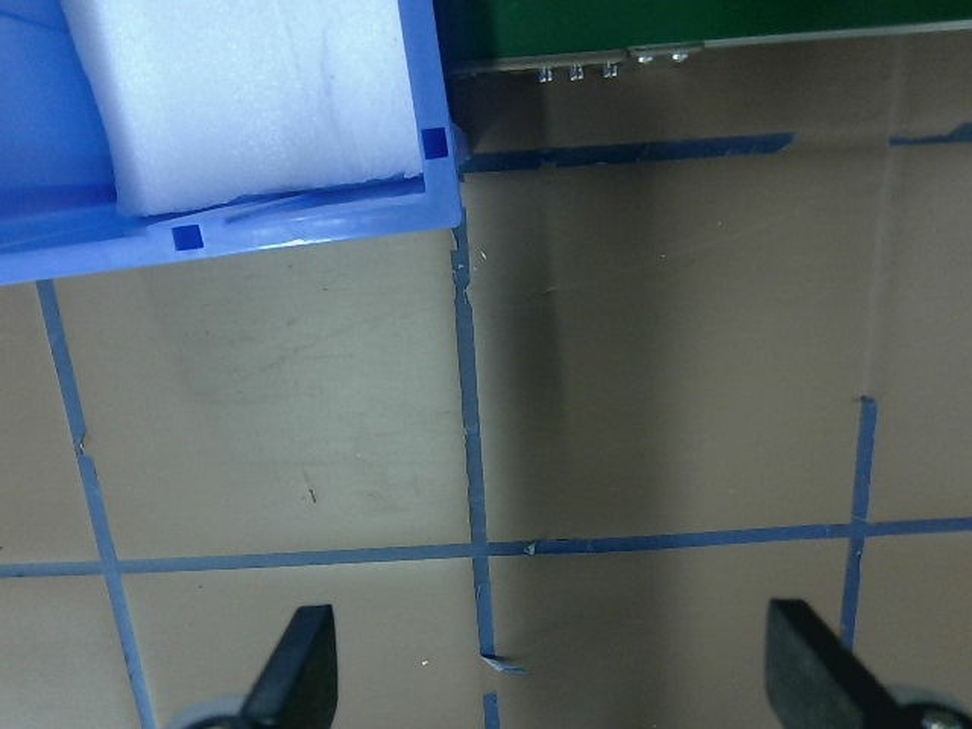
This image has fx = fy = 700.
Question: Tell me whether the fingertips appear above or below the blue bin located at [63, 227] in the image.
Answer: below

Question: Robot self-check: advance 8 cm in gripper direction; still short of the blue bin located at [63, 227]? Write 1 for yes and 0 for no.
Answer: 1

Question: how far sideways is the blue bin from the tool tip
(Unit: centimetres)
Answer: 21.0 cm to the left

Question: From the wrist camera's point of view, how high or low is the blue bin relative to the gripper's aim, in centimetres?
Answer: 10.3 cm up

